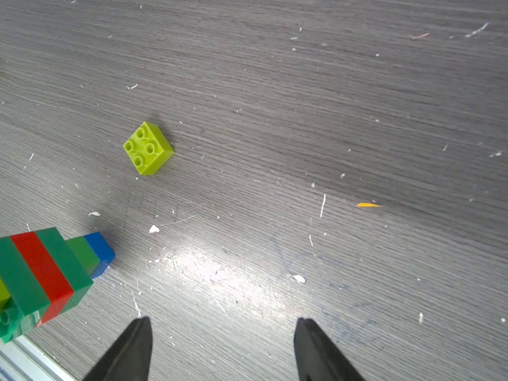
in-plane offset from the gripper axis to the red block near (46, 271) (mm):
146 left and 58 down
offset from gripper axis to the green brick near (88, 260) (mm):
132 left and 75 down
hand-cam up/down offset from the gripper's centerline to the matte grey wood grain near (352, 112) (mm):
50 up
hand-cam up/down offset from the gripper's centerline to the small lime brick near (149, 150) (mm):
14 up
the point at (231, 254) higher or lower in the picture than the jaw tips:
higher
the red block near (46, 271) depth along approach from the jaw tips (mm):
88
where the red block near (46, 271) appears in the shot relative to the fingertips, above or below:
above
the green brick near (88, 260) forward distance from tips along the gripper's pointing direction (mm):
119
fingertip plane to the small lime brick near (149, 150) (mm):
151
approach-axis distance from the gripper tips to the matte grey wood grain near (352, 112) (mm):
125
